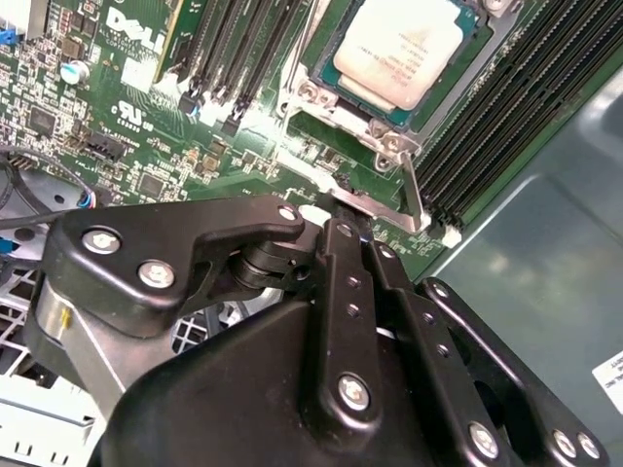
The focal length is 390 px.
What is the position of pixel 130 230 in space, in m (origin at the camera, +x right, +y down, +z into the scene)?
(-0.036, 0.000, 0.077)

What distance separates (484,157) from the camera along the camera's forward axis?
0.626 feet

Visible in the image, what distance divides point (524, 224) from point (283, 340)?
0.504ft

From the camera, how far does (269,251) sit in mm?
111

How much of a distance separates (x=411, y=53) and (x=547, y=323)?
122 millimetres

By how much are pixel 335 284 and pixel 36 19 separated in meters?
0.172

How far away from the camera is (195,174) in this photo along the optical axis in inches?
8.03

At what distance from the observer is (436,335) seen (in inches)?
3.52

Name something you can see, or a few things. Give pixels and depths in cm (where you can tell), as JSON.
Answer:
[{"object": "thin silver locking lever", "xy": [413, 190]}, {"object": "cpu cover", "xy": [343, 105], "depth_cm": 17.8}]

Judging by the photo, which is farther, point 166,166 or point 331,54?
point 166,166

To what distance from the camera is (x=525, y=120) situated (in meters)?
0.180

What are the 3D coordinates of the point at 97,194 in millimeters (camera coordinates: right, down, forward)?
(-110, -20, 200)

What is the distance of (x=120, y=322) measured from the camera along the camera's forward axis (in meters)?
0.068

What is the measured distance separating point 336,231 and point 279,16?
0.100 m

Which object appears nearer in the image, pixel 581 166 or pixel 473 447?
pixel 473 447

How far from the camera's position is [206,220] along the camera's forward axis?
9.3cm

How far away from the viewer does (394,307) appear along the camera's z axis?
0.100 meters

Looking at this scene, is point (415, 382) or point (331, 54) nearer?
point (415, 382)
